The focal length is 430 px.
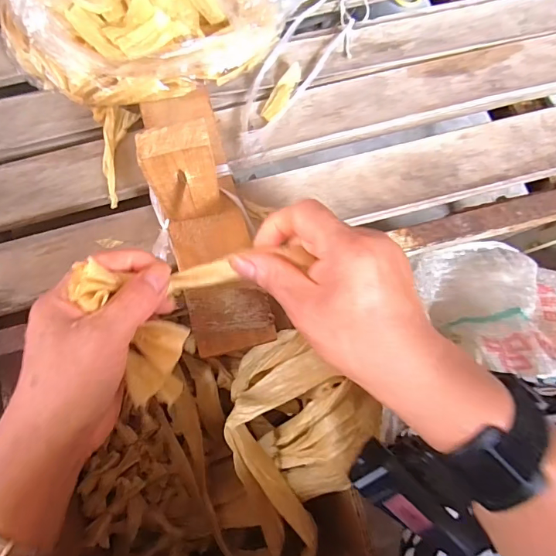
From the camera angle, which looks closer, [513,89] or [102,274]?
[102,274]

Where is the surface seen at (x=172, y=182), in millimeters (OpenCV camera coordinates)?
(-69, -61, 268)

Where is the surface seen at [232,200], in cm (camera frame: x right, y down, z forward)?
(-3.8, -6.1, 33.4)

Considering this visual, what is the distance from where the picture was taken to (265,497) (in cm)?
46.0

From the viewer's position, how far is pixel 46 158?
1.169 ft

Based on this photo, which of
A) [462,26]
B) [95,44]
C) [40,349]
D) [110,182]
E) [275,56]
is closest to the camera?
[40,349]

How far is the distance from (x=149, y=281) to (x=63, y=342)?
0.189 feet

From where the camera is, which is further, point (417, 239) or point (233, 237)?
point (417, 239)

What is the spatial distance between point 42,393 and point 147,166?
0.14 m

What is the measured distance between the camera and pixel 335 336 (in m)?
0.24

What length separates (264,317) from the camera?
310mm

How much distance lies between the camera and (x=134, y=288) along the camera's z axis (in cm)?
23.8

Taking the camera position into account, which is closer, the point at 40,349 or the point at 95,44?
the point at 40,349

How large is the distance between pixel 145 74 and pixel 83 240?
0.14 m

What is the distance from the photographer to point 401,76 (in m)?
0.41

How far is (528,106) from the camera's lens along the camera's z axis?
0.44 m

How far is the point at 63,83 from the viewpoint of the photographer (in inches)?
13.34

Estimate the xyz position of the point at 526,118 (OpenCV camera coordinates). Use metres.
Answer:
(0.212, -0.141, 0.415)

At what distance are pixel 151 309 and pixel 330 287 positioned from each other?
102 mm

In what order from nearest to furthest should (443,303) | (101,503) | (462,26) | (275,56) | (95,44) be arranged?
(95,44), (275,56), (462,26), (101,503), (443,303)

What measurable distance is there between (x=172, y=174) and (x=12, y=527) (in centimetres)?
20.5

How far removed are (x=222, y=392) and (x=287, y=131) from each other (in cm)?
33.4

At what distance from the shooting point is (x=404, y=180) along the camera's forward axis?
39.2 centimetres
